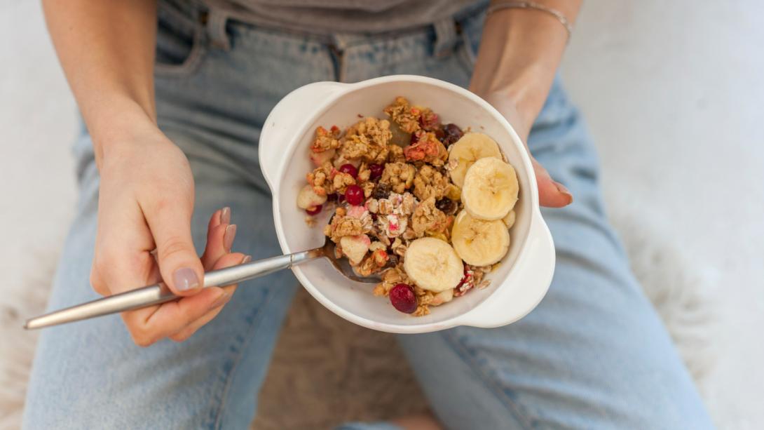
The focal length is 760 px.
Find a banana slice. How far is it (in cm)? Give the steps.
Location: (479, 239)
Opposite edges: (452, 229), (507, 250)
Apparent span = sqrt((507 - 452)^2 + (250 - 229)^2) = 59 px
Real span ≈ 3.1 cm
Depth = focal length * real span / apparent span = 760 * 3.1 / 59 = 39.9 cm
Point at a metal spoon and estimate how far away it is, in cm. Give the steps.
Location: (210, 280)
Opposite edges: (24, 326), (378, 277)
Apparent span = sqrt((378 - 24)^2 + (326 - 277)^2) = 357 px
Real span ≈ 17.3 cm
Depth = focal length * real span / apparent span = 760 * 17.3 / 357 = 36.8 cm
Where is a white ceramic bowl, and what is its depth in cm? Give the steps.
Location: (353, 295)
Opposite edges: (273, 111), (538, 300)
Apparent span = sqrt((538 - 273)^2 + (300 - 111)^2) = 325 px
Real span ≈ 17.4 cm
Depth = focal length * real span / apparent span = 760 * 17.4 / 325 = 40.7 cm
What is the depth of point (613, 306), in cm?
52.8
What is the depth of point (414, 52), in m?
0.52
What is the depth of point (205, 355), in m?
0.51
